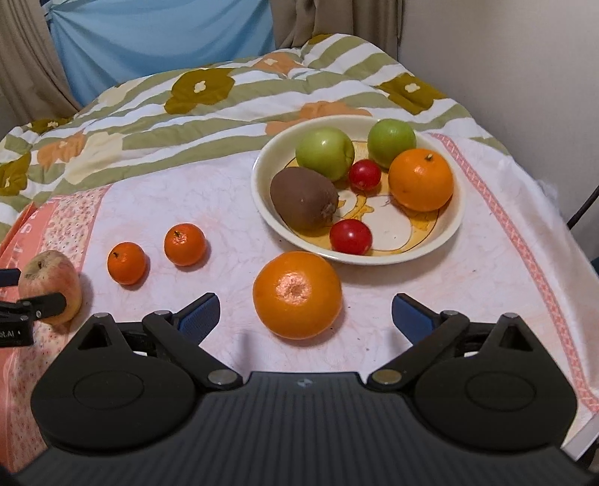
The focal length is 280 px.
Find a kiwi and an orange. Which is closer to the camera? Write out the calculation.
Kiwi: at (304, 198), depth ≈ 21.5 cm
Orange: at (298, 299), depth ≈ 16.3 cm
Comparison: 16.3 < 21.5
Answer: orange
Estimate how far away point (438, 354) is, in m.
0.063
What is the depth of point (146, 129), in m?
0.714
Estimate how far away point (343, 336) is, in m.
0.186
